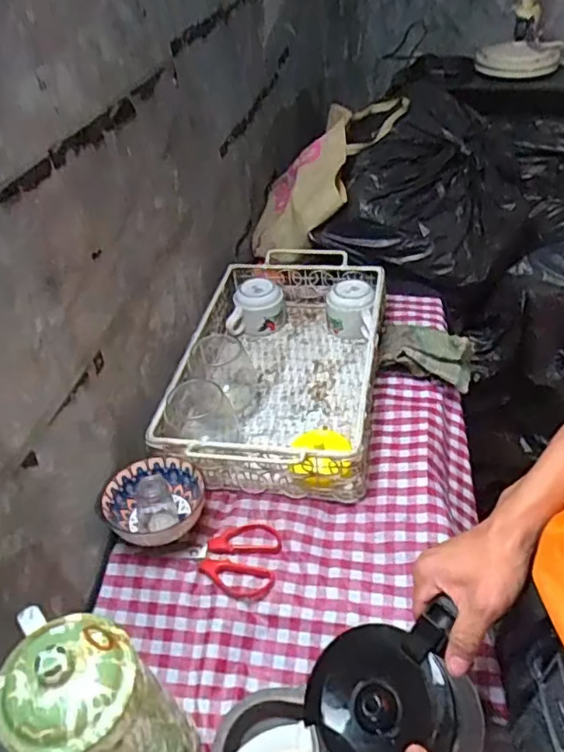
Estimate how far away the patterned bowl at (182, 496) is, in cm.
66.4
